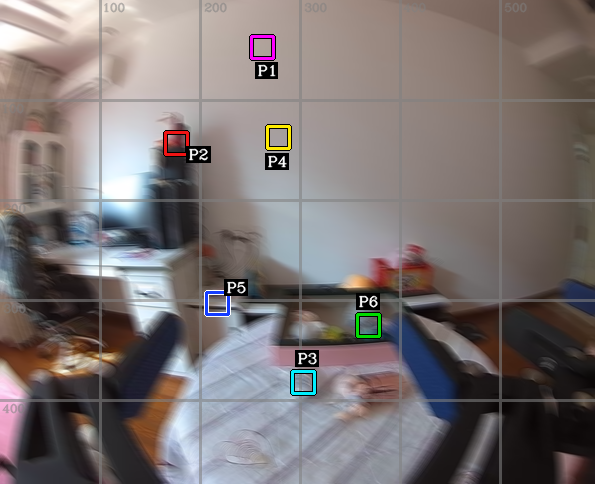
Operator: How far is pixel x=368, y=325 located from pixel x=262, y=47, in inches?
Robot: 70.9
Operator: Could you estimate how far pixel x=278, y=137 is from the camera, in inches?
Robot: 59.3
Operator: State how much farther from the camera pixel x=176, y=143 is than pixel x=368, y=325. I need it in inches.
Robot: 29.3
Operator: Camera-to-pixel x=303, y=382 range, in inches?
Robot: 14.3
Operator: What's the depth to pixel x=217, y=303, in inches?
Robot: 51.5
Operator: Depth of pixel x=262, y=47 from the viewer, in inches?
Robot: 54.4
